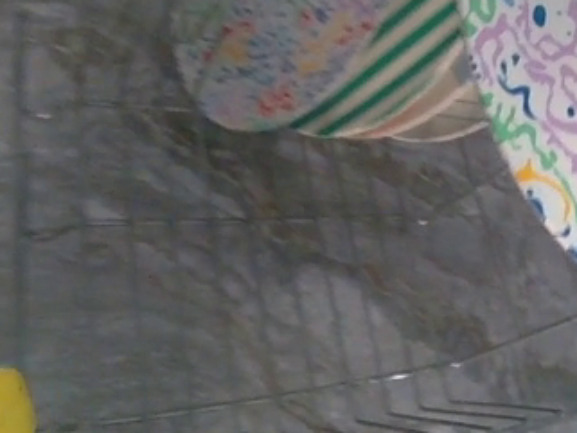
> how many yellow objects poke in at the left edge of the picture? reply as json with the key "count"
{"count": 1}
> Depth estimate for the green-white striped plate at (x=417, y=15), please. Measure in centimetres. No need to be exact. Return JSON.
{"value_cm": 41}
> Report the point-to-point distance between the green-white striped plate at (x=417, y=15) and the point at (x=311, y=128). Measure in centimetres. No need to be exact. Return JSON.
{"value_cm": 11}
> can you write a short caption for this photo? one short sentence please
colorful patterned plates sit by a thin wire rack over a grey marbled surface.
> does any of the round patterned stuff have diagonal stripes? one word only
yes
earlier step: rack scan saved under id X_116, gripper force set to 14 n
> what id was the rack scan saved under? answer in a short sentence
the rack scan was saved under id X_116.
